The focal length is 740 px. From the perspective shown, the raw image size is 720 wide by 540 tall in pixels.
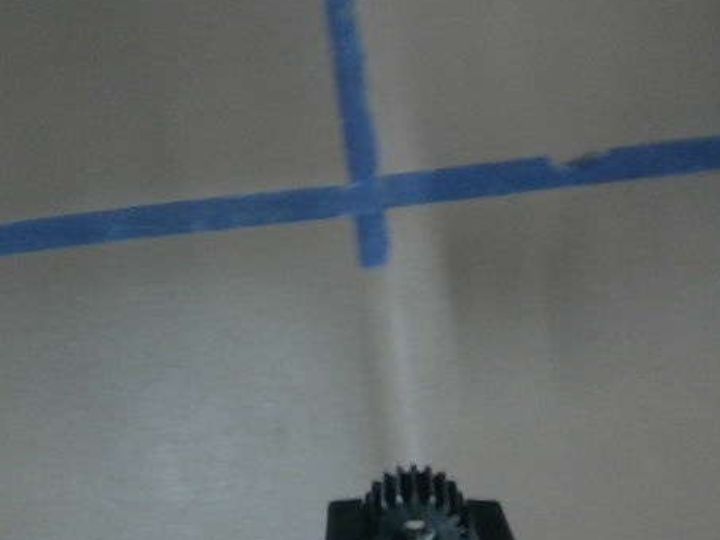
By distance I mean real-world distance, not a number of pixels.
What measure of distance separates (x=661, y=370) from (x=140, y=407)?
16.5cm

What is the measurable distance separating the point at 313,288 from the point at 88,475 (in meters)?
0.100

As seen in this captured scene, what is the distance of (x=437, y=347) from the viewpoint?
230mm

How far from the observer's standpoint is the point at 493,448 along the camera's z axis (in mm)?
235

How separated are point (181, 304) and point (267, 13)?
9.1 cm

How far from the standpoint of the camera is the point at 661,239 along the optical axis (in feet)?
0.722

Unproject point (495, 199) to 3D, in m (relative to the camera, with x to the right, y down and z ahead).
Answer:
(0.040, -0.021, 0.220)

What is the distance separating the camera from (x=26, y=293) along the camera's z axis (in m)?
0.234

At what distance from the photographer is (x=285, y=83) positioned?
8.56 inches

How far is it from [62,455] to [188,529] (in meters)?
0.048

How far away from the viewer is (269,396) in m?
0.236

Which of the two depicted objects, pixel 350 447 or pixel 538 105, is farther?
pixel 350 447

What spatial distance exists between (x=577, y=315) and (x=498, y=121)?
0.064 metres

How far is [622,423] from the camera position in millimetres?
232

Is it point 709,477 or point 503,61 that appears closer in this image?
point 503,61

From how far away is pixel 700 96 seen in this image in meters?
0.212

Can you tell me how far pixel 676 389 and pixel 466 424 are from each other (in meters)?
0.066

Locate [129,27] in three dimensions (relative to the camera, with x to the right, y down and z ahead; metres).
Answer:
(-0.067, -0.071, 0.217)

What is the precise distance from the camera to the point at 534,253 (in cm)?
22.3

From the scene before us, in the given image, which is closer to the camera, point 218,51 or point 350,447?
point 218,51

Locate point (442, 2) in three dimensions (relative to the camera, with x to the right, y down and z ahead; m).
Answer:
(0.023, -0.076, 0.211)
